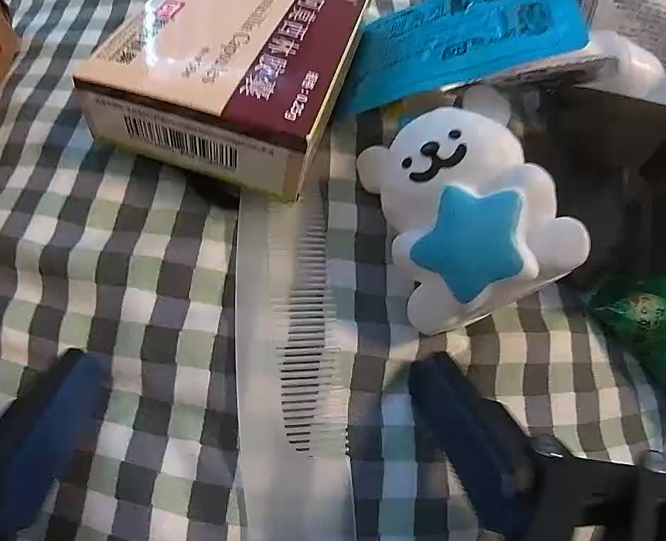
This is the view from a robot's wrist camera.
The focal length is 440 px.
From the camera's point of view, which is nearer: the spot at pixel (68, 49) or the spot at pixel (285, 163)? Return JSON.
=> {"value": "spot at pixel (285, 163)"}
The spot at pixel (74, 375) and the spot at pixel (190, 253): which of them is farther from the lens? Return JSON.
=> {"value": "spot at pixel (190, 253)"}
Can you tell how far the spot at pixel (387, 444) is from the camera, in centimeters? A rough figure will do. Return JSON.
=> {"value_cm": 11}
